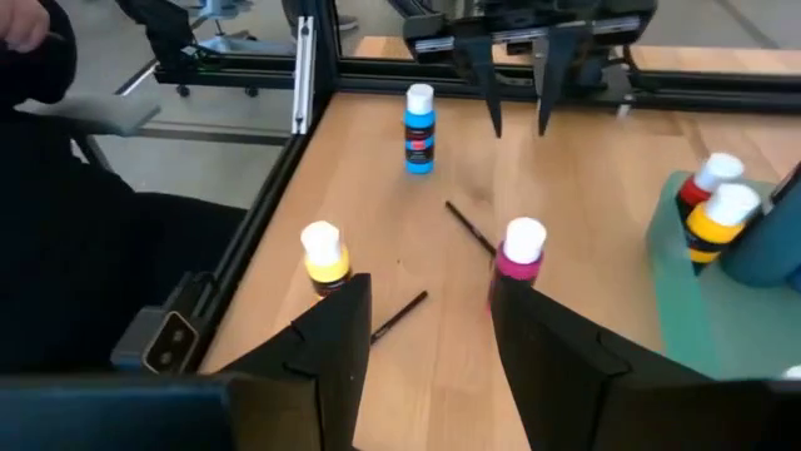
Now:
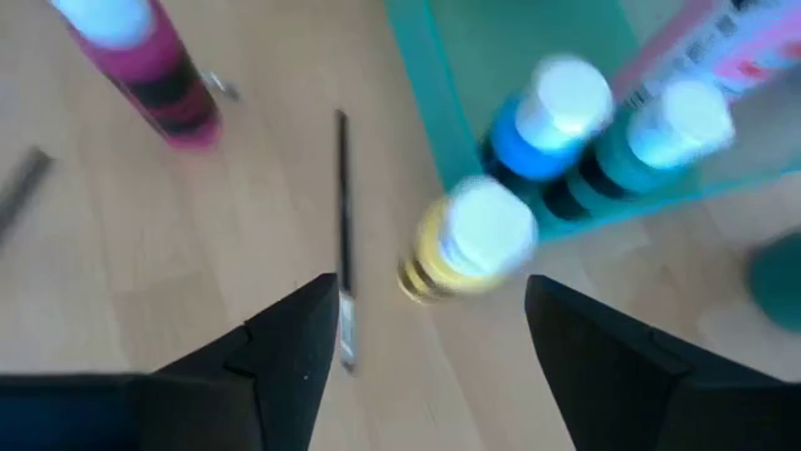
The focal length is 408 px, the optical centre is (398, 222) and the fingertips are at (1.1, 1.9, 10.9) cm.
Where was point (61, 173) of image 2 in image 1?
[430, 304]
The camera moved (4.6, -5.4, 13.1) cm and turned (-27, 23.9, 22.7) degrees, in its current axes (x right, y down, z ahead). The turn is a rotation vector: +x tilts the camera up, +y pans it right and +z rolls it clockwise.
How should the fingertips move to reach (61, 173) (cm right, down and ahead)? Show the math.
Same point in image 1: (430, 304)
Lens distortion: small
Corrected for the turn = (430, 304) rotated by (27, -23.9, -22.7) degrees = (246, 126)
Shift in x = 246 - 61 = 185 px
Pixels from centre = 246 - 398 = -152 px
Depth = (focal length * move right - pixels from centre * move ahead) / shift = (408 * 4.6 - (-152) * 13.1) / 185 = (1876.8 - (-1991.2)) / 185 = 3868 / 185 = 20.9 cm
Right of the camera ≈ -17.5 cm
Down from the camera ≈ -2.5 cm
From the fingertips = (right, down, depth) - fingertips = (-17.5, -2.5, 20.9) - (1.1, 1.9, 10.9) = (-18.6, -4.4, 10.0) cm
Between the fingers? no
